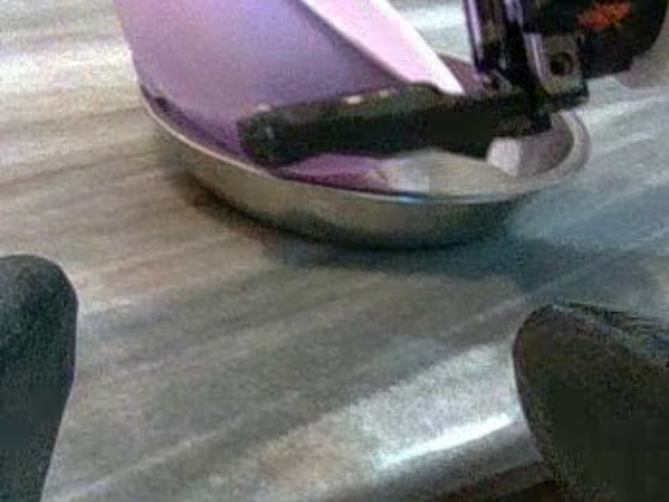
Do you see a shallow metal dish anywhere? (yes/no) yes
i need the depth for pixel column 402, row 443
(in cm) 18.0 cm
